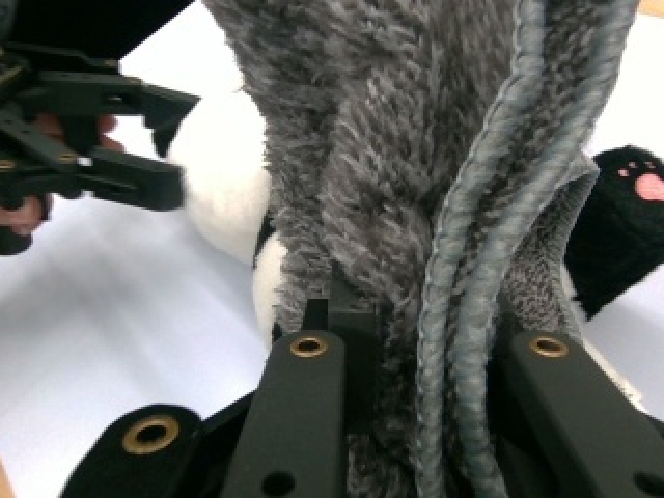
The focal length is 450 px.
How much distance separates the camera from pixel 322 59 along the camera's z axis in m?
0.091

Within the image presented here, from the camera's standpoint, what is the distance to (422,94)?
0.082 meters

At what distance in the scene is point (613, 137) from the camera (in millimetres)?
262

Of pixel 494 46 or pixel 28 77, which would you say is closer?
pixel 494 46

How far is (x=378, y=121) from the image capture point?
8.4 centimetres

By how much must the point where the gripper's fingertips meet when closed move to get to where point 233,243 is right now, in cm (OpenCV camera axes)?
(-6.8, -0.9, 12.7)

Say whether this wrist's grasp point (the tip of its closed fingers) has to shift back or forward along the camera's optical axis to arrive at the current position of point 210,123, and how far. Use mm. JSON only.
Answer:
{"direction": "forward", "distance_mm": 127}

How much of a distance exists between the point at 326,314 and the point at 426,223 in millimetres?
26

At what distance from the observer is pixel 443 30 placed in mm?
79

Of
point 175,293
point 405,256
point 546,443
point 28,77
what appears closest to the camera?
point 546,443

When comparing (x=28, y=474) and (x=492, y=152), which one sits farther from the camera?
(x=28, y=474)

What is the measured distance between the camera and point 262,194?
0.704ft

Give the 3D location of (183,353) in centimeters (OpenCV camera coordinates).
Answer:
(-9.2, 6.6, 28.9)

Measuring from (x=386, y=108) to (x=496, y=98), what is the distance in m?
0.020

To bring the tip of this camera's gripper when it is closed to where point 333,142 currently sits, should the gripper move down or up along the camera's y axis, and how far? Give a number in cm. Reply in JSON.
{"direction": "up", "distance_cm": 2.9}

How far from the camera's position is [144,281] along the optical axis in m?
0.333

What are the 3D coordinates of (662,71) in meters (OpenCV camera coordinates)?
(0.214, -0.115, 0.274)

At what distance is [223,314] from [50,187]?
12.1cm

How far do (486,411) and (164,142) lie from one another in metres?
0.251

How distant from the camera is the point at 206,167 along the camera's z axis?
9.19 inches

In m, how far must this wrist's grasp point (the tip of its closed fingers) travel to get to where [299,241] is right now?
0.026

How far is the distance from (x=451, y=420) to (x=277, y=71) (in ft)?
0.249

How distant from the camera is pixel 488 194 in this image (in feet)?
0.246

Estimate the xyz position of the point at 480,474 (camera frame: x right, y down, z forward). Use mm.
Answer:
(24, 37, 72)

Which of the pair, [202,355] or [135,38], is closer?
[202,355]

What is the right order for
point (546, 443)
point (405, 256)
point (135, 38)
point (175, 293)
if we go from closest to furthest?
point (546, 443)
point (405, 256)
point (175, 293)
point (135, 38)
